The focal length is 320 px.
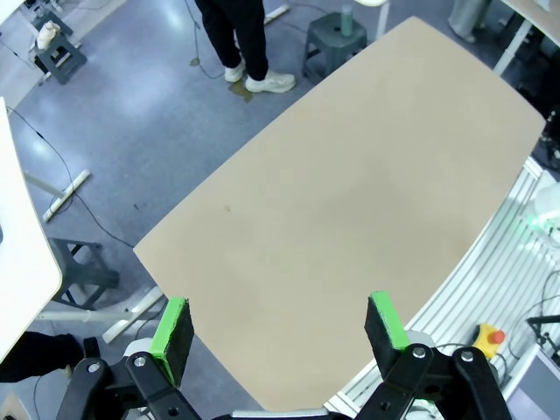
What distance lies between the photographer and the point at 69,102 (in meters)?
2.160

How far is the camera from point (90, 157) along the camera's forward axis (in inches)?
76.93

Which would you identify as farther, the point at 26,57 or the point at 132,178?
the point at 26,57

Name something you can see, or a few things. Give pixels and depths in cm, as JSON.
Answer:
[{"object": "yellow box", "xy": [490, 336], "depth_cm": 67.7}]

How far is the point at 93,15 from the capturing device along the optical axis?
254.8 cm

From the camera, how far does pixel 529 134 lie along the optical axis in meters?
0.746

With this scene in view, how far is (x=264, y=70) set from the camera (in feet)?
5.628

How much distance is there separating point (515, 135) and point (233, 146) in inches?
58.13

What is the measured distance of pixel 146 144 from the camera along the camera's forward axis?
1.917 m

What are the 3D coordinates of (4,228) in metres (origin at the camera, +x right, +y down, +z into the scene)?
(-1.007, 0.046, 0.853)

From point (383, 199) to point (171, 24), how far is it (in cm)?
247.9

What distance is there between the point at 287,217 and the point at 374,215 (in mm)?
209

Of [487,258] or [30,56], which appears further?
[30,56]

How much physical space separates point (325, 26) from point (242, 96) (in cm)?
70.0

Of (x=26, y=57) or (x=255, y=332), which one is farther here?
(x=26, y=57)

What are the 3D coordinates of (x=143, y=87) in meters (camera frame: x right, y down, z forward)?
(-1.004, -0.956, 2.071)

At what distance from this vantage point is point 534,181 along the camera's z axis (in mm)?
842

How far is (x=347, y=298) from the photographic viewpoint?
27.07 inches
